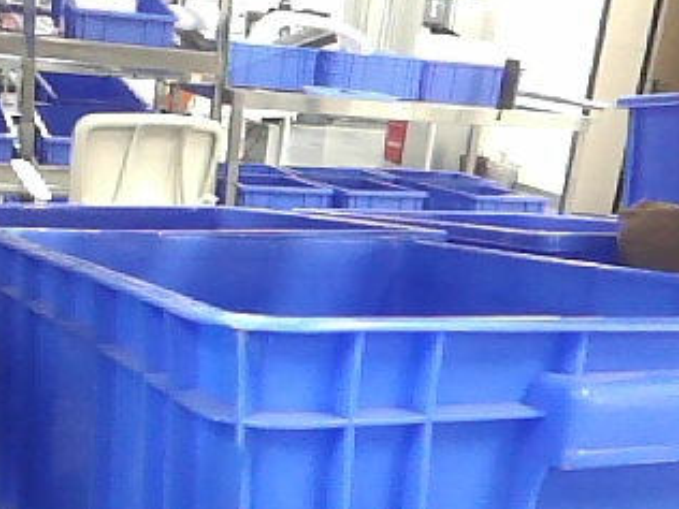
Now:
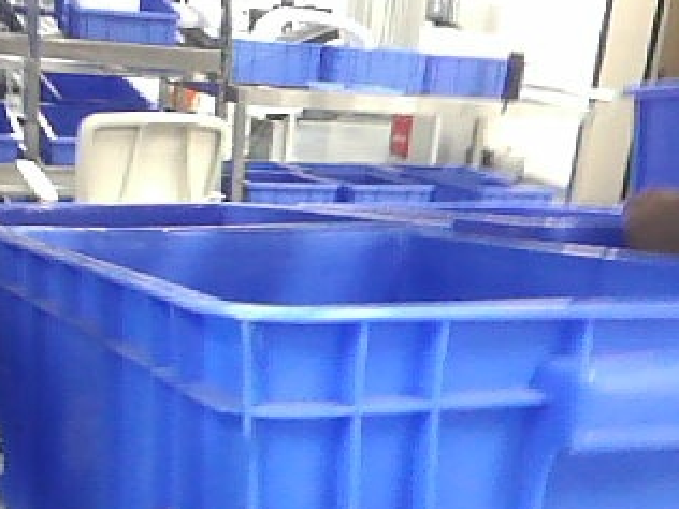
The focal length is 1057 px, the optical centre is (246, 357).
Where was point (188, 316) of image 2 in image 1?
[182, 323]
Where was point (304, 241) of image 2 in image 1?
[297, 248]
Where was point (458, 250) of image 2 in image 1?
[452, 259]
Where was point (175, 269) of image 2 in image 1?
[169, 274]
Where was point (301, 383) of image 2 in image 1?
[296, 393]
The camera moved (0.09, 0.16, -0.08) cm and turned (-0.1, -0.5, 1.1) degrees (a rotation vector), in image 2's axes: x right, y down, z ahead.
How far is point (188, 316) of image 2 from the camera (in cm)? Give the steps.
In image 1: (182, 323)
Lens distortion: small
Corrected for the turn = (182, 323) rotated by (0.1, 0.5, -1.1) degrees = (191, 322)
Shift in y = 322 − 316 = 6 px, too small to triangulate
Depth by eye ≈ 32.8 cm
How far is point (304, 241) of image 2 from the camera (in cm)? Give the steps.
In image 1: (297, 248)
Lens distortion: small
Corrected for the turn = (297, 248) rotated by (0.1, 0.5, -1.1) degrees = (304, 245)
Shift in y = 245 − 241 = 4 px, too small to triangulate
Depth by eye ≈ 75.7 cm
